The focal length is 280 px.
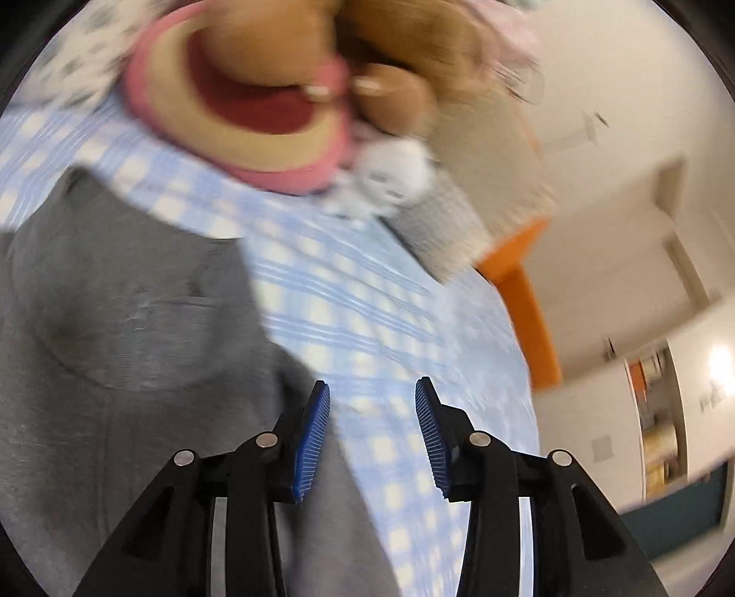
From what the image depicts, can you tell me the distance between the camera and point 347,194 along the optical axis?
359 millimetres

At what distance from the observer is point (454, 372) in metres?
0.501

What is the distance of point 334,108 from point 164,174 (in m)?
0.191

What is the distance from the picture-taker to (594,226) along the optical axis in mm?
1452

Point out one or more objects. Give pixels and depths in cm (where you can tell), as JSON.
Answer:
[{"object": "small white plush", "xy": [395, 179], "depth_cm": 34.5}, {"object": "pink hat", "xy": [257, 115], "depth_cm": 19.6}, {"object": "large grey garment", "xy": [115, 322]}, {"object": "blue checked sheet", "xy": [345, 312], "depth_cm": 33.1}]

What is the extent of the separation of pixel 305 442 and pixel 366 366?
0.803ft

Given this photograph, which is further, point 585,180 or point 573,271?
point 573,271

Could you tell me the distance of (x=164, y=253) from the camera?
173 millimetres

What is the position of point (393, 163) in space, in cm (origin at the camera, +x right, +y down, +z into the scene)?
(3.0, -19.9, 32.8)

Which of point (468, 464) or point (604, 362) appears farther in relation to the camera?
point (604, 362)

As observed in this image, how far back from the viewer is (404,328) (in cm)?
42.4

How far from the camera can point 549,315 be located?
209.7 cm

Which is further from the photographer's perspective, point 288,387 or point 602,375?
point 602,375

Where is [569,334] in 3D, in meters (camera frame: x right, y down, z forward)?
(1.666, 0.151, 1.939)

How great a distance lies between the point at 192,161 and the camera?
222 millimetres

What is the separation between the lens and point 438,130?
353mm

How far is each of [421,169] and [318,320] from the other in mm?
254

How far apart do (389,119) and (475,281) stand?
24.98 inches
